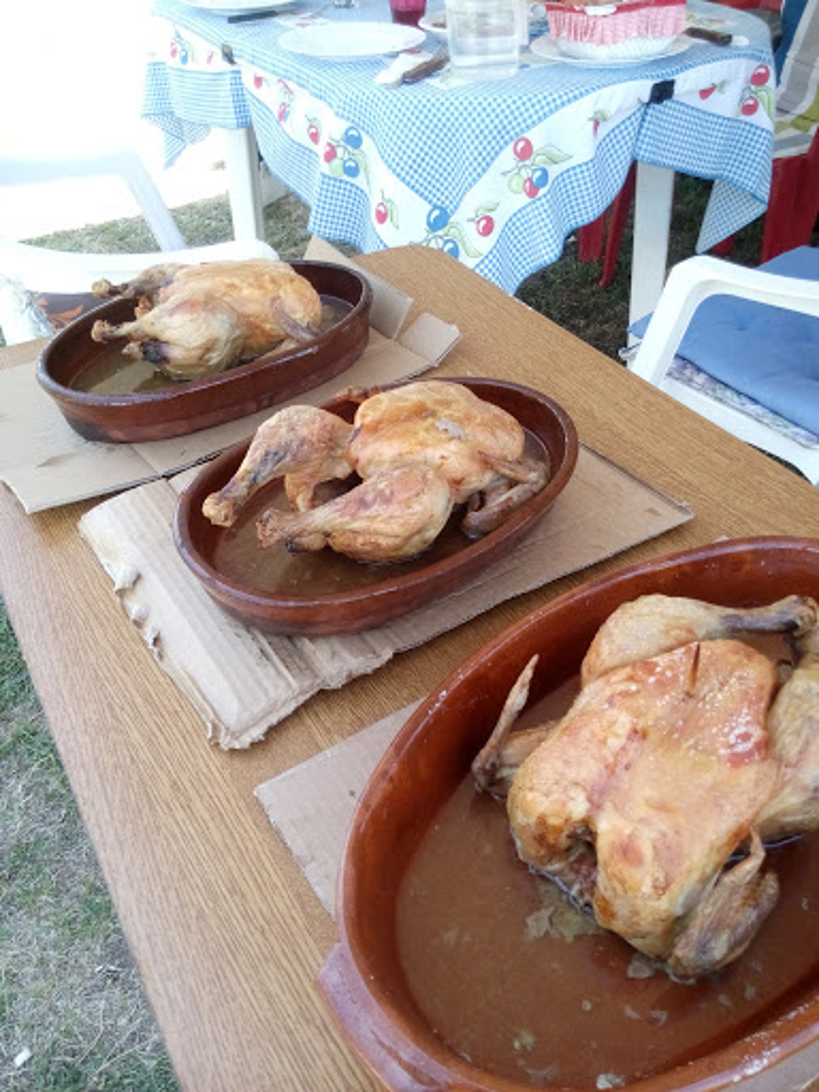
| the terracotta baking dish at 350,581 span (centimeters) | 33.4 |
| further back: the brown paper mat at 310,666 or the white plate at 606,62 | white plate |
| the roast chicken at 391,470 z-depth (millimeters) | 1165 |
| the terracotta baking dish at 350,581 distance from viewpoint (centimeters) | 116.4 |
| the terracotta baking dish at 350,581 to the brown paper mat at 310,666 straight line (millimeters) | 90 |
